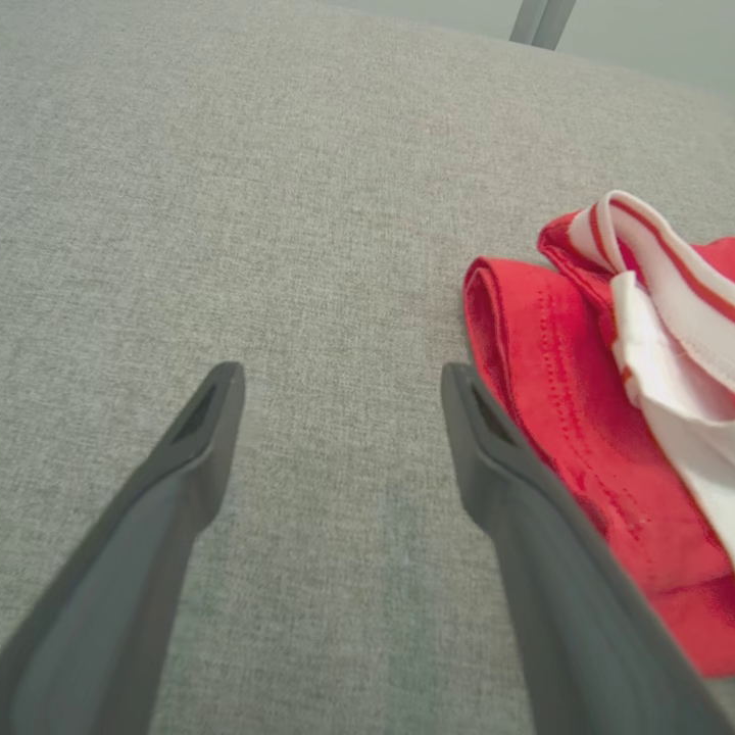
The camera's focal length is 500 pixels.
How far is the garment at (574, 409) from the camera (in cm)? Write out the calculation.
Actual size ≈ 12.2 cm
Endpoints: (493, 259), (718, 676)
Size in pixels = √((718 − 493)² + (676 − 259)²) = 474 px
Distance = focal length × actual size ÷ size in pixels = 500 × 12.2 ÷ 474 = 12.9 cm
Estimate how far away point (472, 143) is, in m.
0.233
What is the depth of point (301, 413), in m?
0.142
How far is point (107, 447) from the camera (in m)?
0.130
